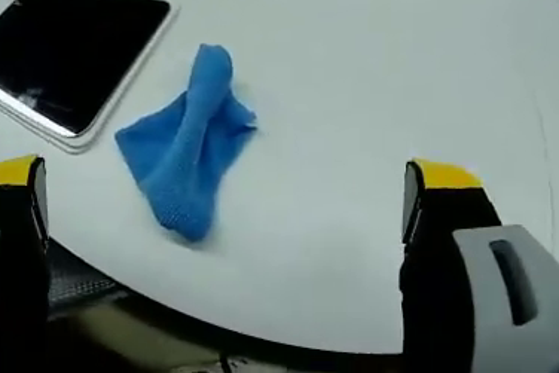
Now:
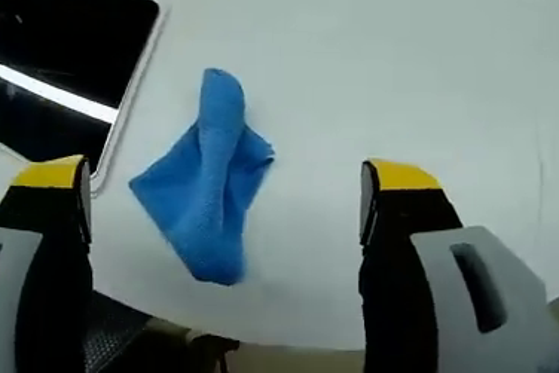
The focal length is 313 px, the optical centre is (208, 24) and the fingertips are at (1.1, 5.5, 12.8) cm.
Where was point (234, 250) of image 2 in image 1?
[205, 207]
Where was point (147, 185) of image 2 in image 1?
[132, 138]
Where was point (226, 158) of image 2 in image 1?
[207, 115]
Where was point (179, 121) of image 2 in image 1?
[172, 91]
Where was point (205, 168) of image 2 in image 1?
[186, 121]
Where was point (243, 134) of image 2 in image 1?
[226, 98]
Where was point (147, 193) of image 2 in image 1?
[130, 146]
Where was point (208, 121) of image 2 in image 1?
[195, 82]
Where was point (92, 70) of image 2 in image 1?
[103, 51]
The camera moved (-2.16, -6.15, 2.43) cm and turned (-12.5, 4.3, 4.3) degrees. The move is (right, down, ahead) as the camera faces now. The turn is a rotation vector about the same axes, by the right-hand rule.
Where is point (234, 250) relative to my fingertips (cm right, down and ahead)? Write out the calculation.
Same point in image 1: (205, 207)
Lens distortion: too large to triangulate
Estimated depth ≈ 13.4 cm
Right of the camera ≈ 1.4 cm
Down from the camera ≈ 12.0 cm
From the fingertips = (right, down, depth) − fingertips = (1.4, 12.0, 13.4) − (1.1, 5.5, 12.8) = (0.3, 6.5, 0.6) cm
Is that point where the fingertips would close? no
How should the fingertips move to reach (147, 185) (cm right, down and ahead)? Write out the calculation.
Same point in image 1: (132, 138)
Lens distortion: too large to triangulate
Estimated depth ≈ 16.8 cm
Right of the camera ≈ -3.6 cm
Down from the camera ≈ 9.7 cm
From the fingertips = (right, down, depth) − fingertips = (-3.6, 9.7, 16.8) − (1.1, 5.5, 12.8) = (-4.7, 4.2, 4.0) cm
Is that point where the fingertips would close? no
